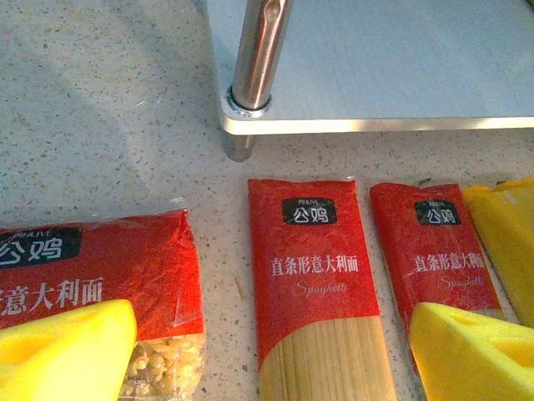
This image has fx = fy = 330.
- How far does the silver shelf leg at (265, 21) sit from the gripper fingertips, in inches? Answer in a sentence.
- The gap between the jaw tips and the silver shelf leg at (265, 21) is about 5.3 inches.
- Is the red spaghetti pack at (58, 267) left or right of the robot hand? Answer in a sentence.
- To line up with the red spaghetti pack at (58, 267), the gripper must shift left.
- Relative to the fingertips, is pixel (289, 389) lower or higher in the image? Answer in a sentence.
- Pixel (289, 389) is lower in the image.
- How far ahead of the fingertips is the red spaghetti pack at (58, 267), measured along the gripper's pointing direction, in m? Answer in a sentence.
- Moving straight along its axis, the tool tip reaches the level of the red spaghetti pack at (58, 267) after 0.062 metres.
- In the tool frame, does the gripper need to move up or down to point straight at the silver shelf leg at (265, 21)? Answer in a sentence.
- In gripper coordinates, pointing straight at the silver shelf leg at (265, 21) requires the gripper to move up.
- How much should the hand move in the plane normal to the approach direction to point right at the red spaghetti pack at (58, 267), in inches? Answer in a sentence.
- To line the gripper up with the red spaghetti pack at (58, 267) in its own frame, it should move 4.3 inches to the left and 1.3 inches down.
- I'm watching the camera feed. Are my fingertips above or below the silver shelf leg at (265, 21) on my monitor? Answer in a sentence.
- The fingertips appear below the silver shelf leg at (265, 21) in the image.
